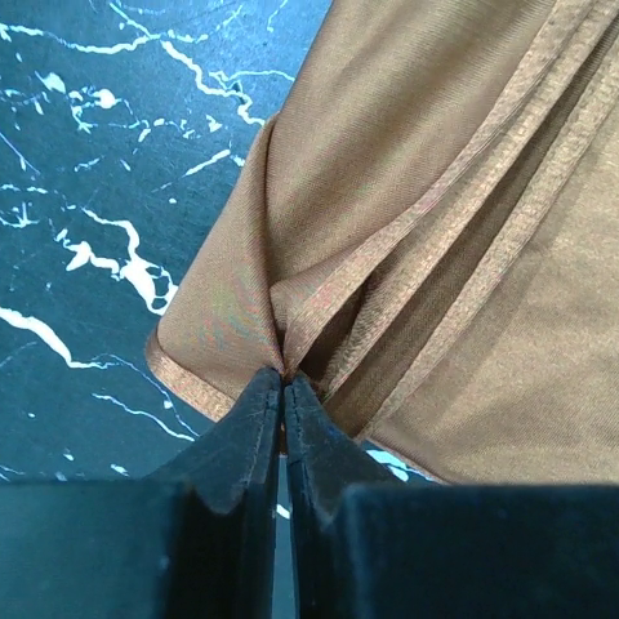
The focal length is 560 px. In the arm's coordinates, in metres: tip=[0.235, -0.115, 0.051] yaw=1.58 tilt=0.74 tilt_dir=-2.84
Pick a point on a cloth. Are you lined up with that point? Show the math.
Cloth: at (526, 239)
Going straight down, the gripper lands at: (312, 348)
Gap right in the picture ≈ 0.062 m
Gap up in the picture ≈ 0.037 m
Picture right, in the arm's axes = (cos(yaw), sin(yaw)) = (cos(1.58), sin(1.58)) = (-0.009, 1.000)
Picture up, in the arm's axes = (-sin(yaw), cos(yaw)) = (-1.000, -0.009)
Move = gap right × picture right + gap up × picture up = 0.062 × (-0.009, 1.000) + 0.037 × (-1.000, -0.009) = (-0.038, 0.062) m
Goal = tip + move = (0.235, -0.115) + (-0.038, 0.062) = (0.197, -0.053) m
Distance to move = √((-0.038)² + 0.062²) = 0.073 m
Lined up (within 0.02 m)? 0.073 ≥ 0.02, so no
